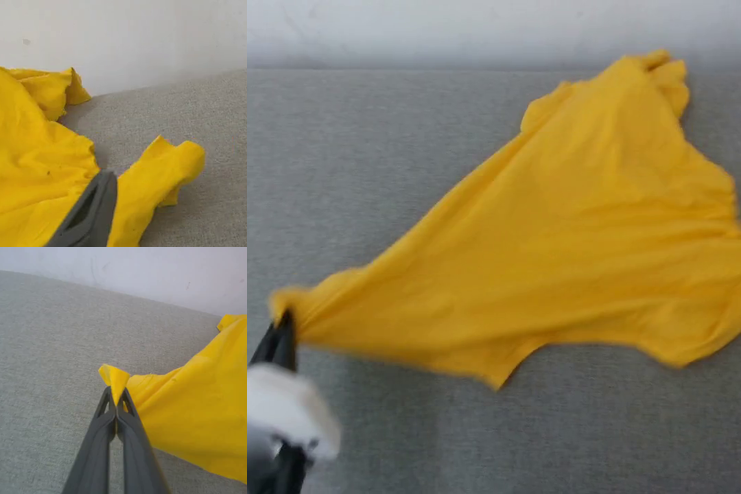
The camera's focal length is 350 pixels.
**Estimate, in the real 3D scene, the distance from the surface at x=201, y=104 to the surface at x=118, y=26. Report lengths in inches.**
approx. 7.9 inches

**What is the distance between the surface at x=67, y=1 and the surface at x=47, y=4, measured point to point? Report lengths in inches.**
approx. 1.1 inches

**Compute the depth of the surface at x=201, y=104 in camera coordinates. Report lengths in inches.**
approx. 14.8 inches

